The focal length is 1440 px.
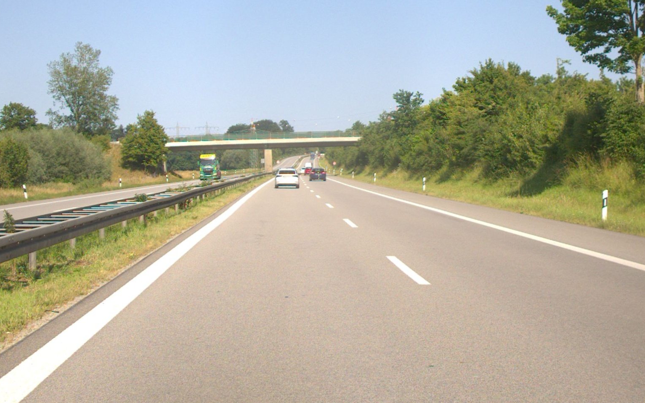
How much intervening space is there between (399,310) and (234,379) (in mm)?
5078

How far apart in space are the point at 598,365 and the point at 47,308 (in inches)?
235

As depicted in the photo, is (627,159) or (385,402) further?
(627,159)

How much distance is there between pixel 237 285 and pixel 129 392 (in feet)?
28.1

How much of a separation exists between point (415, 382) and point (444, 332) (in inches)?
128

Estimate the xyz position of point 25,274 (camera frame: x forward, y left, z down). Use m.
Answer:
(19.05, 3.93, 0.96)

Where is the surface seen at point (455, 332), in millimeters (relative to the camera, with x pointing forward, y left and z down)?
(13269, -1221, 1196)

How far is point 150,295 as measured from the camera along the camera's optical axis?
1661 centimetres

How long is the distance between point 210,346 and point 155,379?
1.83 meters

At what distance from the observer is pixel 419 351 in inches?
469

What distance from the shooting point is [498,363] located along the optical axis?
36.7 feet

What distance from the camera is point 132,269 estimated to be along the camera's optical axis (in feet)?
68.2

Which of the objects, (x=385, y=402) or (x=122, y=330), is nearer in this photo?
(x=385, y=402)

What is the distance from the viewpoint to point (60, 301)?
51.4 ft

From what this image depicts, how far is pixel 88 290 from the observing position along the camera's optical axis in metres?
16.9

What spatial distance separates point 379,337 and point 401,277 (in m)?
6.68

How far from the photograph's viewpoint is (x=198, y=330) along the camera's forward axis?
13.4m

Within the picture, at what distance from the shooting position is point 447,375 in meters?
10.5

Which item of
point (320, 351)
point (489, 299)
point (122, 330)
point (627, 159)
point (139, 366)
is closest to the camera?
point (139, 366)

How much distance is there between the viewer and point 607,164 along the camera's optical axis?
58.7 meters

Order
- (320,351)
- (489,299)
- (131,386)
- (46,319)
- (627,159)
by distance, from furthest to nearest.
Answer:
1. (627,159)
2. (489,299)
3. (46,319)
4. (320,351)
5. (131,386)

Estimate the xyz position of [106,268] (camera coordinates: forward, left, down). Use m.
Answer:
(20.18, 3.03, 0.94)
